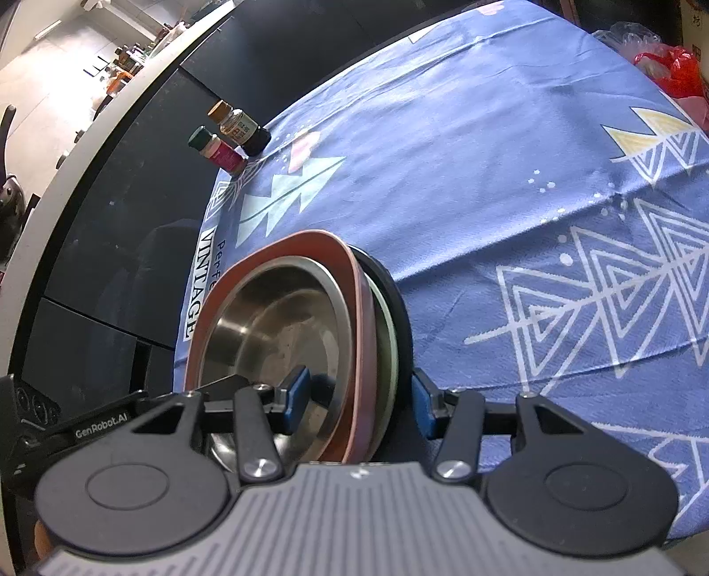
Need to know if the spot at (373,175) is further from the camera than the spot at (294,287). yep
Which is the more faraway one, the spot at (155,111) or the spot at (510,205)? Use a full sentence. As for the spot at (155,111) and the spot at (510,205), the farther away is the spot at (155,111).
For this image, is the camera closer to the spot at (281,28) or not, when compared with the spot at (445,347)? nope
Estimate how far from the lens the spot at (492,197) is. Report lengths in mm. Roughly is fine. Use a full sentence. In this image, the depth of the spot at (492,197) is roughly 209 mm.
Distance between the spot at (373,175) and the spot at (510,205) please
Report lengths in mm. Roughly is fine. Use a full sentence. In the real scene, the spot at (373,175) and the spot at (510,205) are separated by 134 mm, point to point.
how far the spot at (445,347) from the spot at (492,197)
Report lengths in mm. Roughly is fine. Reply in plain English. Straight-line distance, the spot at (445,347) to the spot at (492,197): 109 mm.
